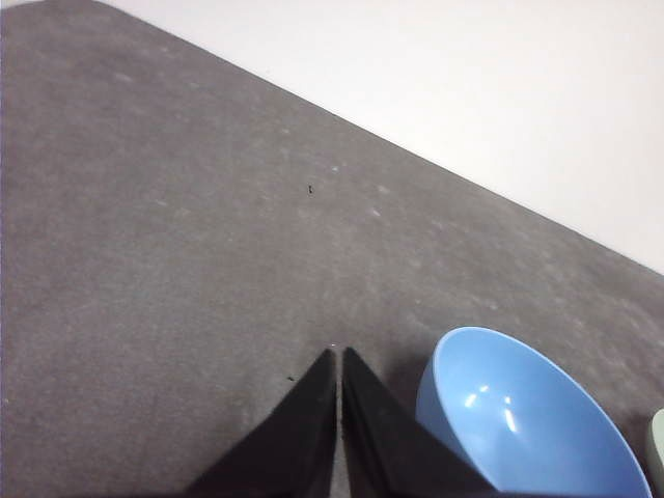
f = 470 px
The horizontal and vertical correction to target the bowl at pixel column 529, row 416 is 0.122 m right and 0.139 m down.
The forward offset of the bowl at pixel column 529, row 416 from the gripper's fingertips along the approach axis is 0.146 m.
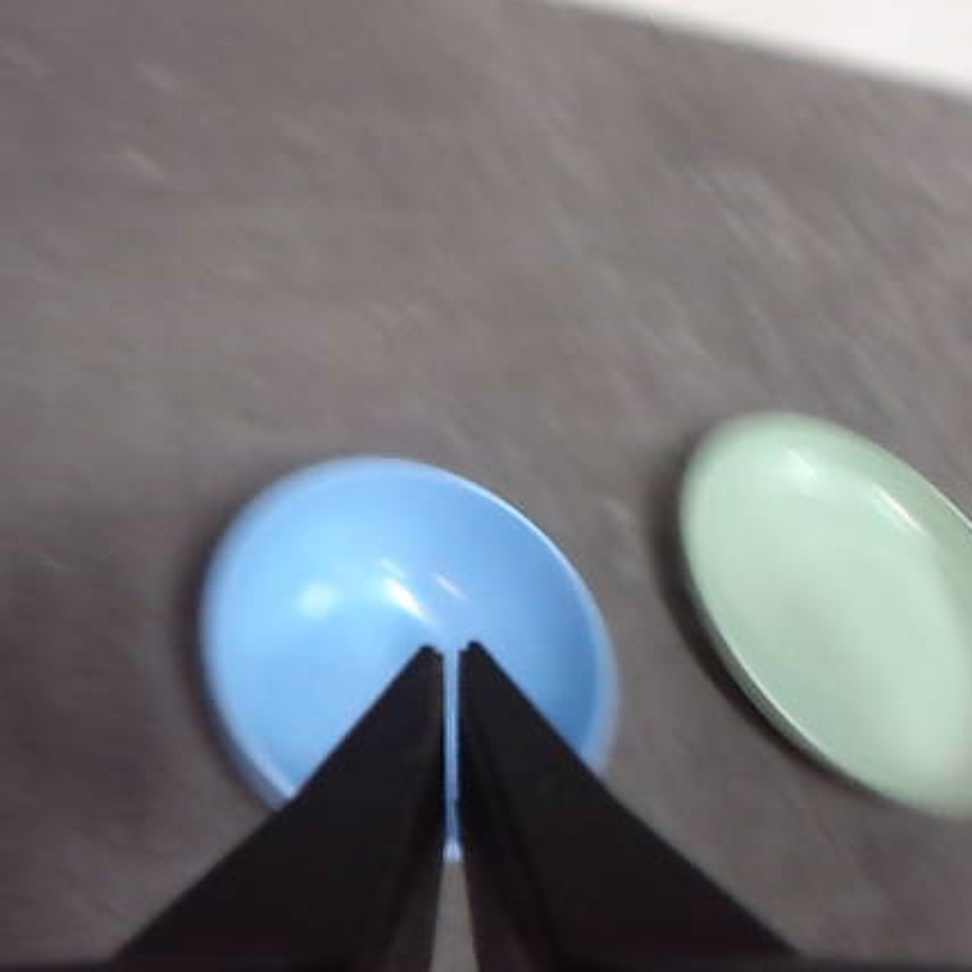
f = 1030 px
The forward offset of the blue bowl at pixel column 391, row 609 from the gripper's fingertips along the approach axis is 0.228 m.
